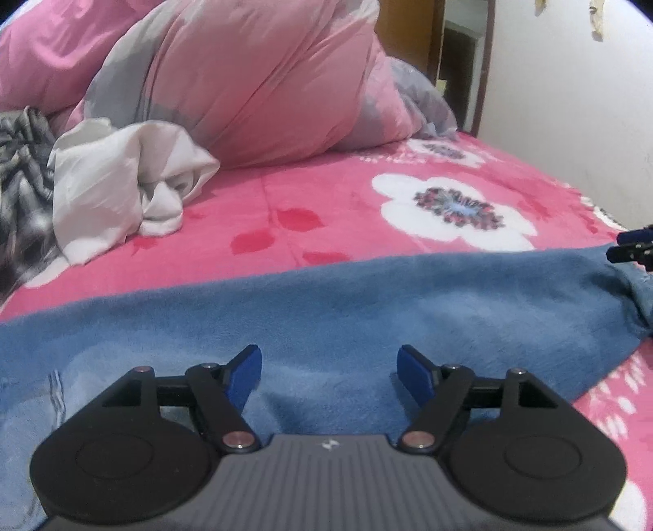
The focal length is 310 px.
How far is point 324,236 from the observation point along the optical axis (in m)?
0.307

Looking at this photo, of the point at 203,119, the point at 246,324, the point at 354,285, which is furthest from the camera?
the point at 203,119

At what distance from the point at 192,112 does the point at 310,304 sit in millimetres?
315

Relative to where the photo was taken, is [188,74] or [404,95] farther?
[404,95]

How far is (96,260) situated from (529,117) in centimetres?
207.9

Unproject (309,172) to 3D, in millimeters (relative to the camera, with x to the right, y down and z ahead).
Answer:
(-29, -160, 442)

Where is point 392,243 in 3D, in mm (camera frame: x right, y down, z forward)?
(65, -36, 305)

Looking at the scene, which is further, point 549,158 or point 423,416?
point 549,158

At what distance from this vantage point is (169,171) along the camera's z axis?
304 mm

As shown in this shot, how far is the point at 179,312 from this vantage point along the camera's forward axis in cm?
18.2

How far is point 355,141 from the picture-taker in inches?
20.65

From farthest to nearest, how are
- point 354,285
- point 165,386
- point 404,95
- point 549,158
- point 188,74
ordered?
1. point 549,158
2. point 404,95
3. point 188,74
4. point 354,285
5. point 165,386

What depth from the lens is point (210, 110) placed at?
336mm

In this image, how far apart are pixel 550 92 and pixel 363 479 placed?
6.565 feet

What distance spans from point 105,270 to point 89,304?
3.66 inches

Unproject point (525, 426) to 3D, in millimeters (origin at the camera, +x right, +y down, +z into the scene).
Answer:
(48, 36, 56)

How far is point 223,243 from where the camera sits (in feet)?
0.930

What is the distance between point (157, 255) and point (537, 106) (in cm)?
200.5

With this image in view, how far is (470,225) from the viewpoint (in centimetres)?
35.0

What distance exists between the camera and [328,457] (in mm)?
55

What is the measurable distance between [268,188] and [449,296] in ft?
0.909

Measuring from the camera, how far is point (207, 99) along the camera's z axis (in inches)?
12.68

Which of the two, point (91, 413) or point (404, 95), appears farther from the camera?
point (404, 95)
